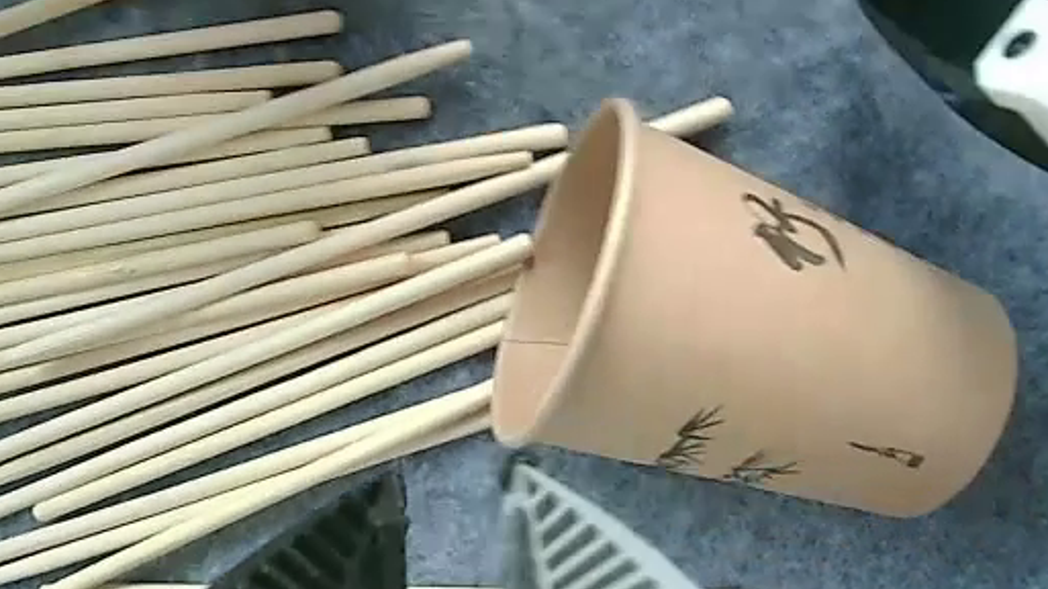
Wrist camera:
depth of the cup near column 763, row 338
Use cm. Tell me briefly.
The cup near column 763, row 338 has a depth from the camera of 16.8 cm.
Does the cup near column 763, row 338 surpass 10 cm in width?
nope
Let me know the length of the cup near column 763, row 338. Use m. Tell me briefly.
Judging from the image, the cup near column 763, row 338 is about 0.103 m long.
